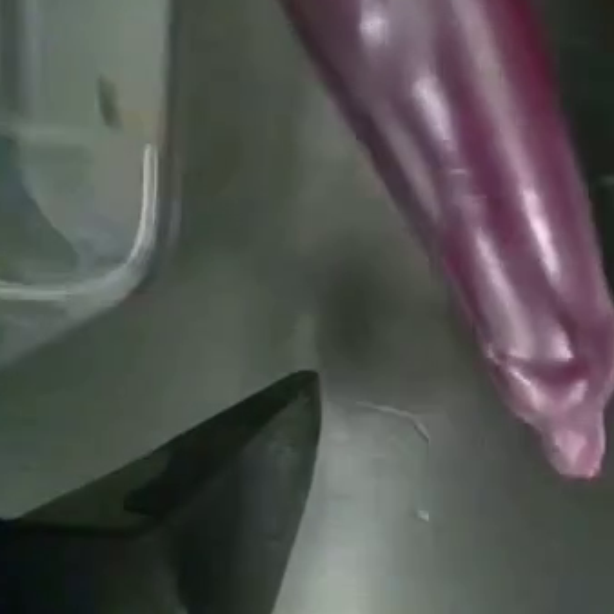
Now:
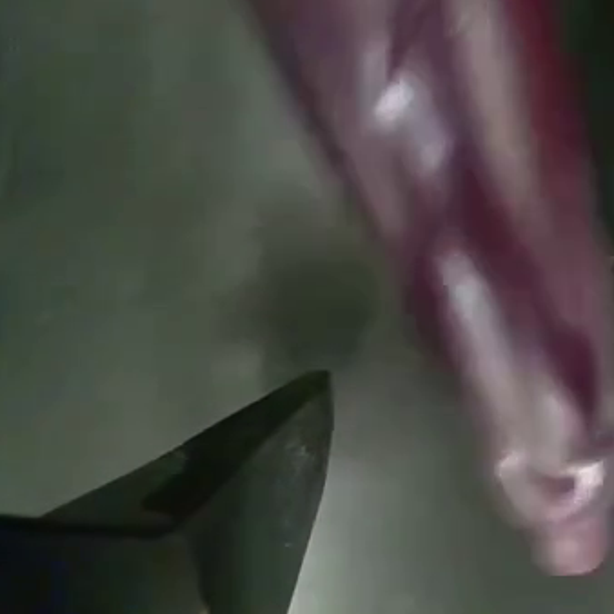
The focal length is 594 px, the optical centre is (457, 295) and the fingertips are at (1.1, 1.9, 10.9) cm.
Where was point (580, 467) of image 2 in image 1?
[572, 365]
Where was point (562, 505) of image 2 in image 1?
[561, 400]
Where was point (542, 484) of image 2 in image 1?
[542, 375]
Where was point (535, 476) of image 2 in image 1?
[536, 368]
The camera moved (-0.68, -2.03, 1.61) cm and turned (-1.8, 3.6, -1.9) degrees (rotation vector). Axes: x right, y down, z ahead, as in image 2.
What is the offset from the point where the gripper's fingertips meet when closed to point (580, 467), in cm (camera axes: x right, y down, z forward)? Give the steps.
In image 1: (572, 365)
Lens distortion: small
Corrected for the turn = (572, 365) rotated by (1.8, -3.6, 1.9) degrees = (531, 349)
Shift in y = 349 - 467 = -118 px
Pixels from centre = 349 - 295 = 54 px
Depth = (focal length * move down - pixels from centre * move ahead) / shift = (594 * (-2.03) - 54 * 1.61) / (-118) = (-1205.82 - 86.94) / (-118) = -1292.76 / (-118) = 11.0 cm
Right of the camera = (x - centre x) * depth / focal length = (580 - 457) * 11.0 / 594 = 2.3 cm
Down from the camera = (y - centre y) * depth / focal length = (467 - 295) * 11.0 / 594 = 3.2 cm
Offset = (right, down, depth) - fingertips = (2.3, 3.2, 11.0) - (1.1, 1.9, 10.9) = (1.2, 1.3, 0.1) cm
Between the fingers? maybe
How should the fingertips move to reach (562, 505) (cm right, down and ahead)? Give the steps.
In image 1: (561, 400)
Lens distortion: small
Corrected for the turn = (561, 400) rotated by (1.8, -3.6, 1.9) degrees = (519, 383)
Shift in y = 383 - 505 = -122 px
Pixels from centre = 383 - 295 = 88 px
Depth = (focal length * move down - pixels from centre * move ahead) / shift = (594 * (-2.03) - 88 * 1.61) / (-122) = (-1205.82 - 141.68) / (-122) = -1347.5 / (-122) = 11.0 cm
Right of the camera = (x - centre x) * depth / focal length = (562 - 457) * 11.0 / 594 = 1.9 cm
Down from the camera = (y - centre y) * depth / focal length = (505 - 295) * 11.0 / 594 = 3.9 cm
Offset = (right, down, depth) - fingertips = (1.9, 3.9, 11.0) - (1.1, 1.9, 10.9) = (0.8, 2.0, 0.1) cm
Between the fingers? no
